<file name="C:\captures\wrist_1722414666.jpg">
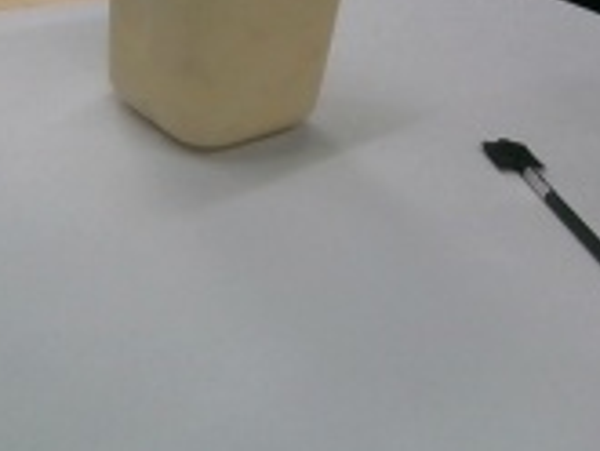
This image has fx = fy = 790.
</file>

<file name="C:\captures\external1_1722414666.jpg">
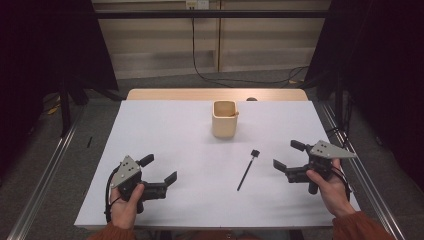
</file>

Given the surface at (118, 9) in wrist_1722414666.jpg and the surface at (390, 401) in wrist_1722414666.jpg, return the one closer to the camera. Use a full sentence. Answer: Of the surface at (390, 401) in wrist_1722414666.jpg and the surface at (118, 9) in wrist_1722414666.jpg, the one nearer the lens is the surface at (390, 401) in wrist_1722414666.jpg.
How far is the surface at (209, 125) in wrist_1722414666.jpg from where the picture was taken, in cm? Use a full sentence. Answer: The camera depth at the surface at (209, 125) in wrist_1722414666.jpg is 33.5 centimeters.
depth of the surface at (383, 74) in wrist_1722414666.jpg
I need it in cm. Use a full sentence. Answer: The surface at (383, 74) in wrist_1722414666.jpg is at a depth of 45.6 centimeters.
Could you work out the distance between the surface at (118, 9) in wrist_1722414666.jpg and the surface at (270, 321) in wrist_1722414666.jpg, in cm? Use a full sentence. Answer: The distance from the surface at (118, 9) in wrist_1722414666.jpg to the surface at (270, 321) in wrist_1722414666.jpg is 16.3 centimeters.
